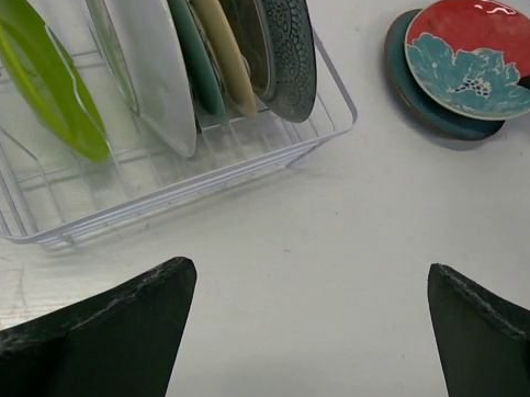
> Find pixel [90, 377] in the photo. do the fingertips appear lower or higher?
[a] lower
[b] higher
b
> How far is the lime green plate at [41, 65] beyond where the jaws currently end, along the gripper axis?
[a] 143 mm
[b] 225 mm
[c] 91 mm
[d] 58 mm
b
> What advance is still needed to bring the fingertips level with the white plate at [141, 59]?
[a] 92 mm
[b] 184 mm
b
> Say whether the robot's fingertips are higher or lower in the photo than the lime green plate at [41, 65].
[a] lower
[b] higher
a
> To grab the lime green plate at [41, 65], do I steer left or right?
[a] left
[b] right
a
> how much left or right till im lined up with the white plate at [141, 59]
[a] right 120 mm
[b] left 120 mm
b
